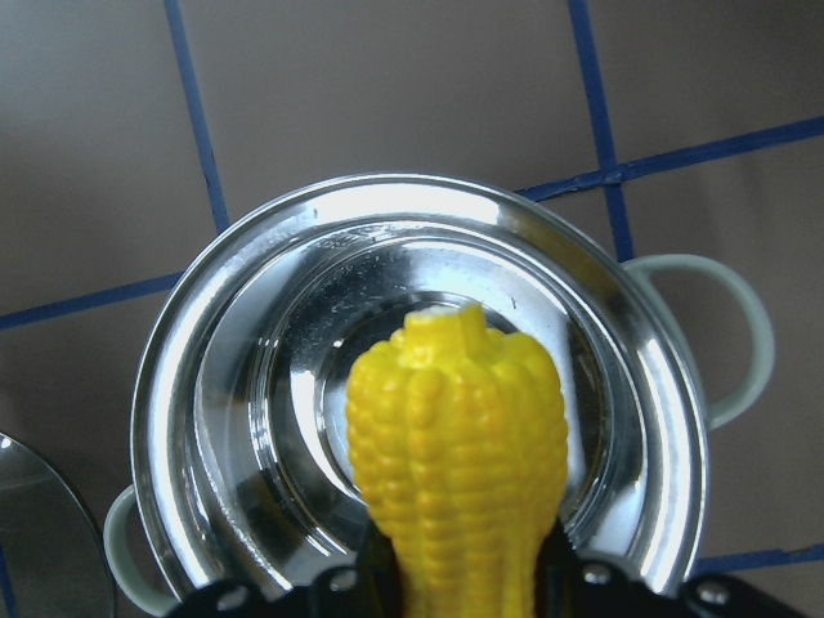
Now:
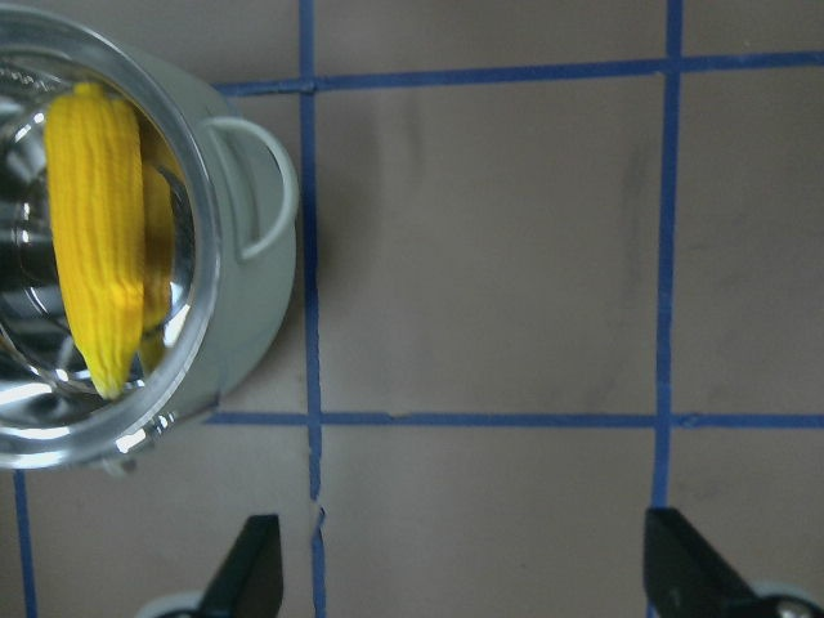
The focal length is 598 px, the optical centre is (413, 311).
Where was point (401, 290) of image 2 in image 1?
[772, 395]
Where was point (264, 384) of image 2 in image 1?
hidden
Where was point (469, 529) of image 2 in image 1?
out of view
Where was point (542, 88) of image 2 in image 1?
out of view
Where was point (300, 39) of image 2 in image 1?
[593, 126]
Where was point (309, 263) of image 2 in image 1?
hidden
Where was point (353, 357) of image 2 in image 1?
[723, 485]
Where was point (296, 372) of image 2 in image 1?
hidden
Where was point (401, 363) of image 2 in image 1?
[787, 483]
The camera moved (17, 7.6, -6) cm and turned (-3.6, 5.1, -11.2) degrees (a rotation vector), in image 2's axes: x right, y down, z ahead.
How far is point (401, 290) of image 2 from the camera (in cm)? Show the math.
In image 1: (772, 395)
Lens distortion: small
Corrected for the turn = (772, 395) rotated by (3.6, -5.1, 11.2) degrees = (682, 413)
Disparity in x = 682 − 401 = 281 px
Pixels from centre = 682 − 413 = 269 px
Depth = (focal length × move right − pixels from centre × move ahead) ÷ disparity = (598 × 17 − 269 × (-6)) ÷ 281 = (10166 − (-1614)) ÷ 281 = 11780 ÷ 281 = 41.9 cm
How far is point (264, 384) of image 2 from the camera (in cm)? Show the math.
In image 1: hidden, so can't triangulate
Estimated depth ≈ 43.7 cm
